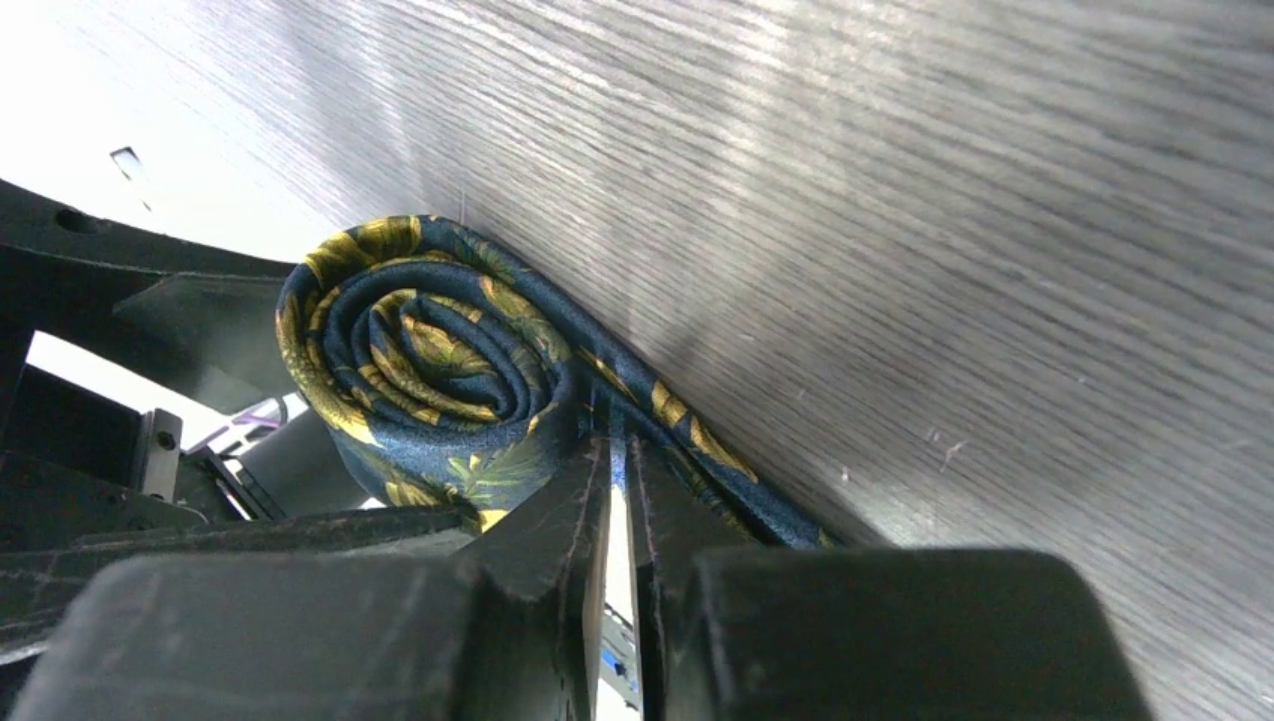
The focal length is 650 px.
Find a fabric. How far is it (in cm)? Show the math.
Location: (457, 371)
Endpoints: (470, 517), (620, 341)
Size in pixels = √((620 − 470)² + (517 − 341)²) = 231 px
Actual size ≈ 4.9 cm
Depth = focal length × actual size / size in pixels = 650 × 4.9 / 231 = 13.8 cm
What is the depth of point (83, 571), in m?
0.107
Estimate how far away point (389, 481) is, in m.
0.139
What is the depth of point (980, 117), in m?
0.063
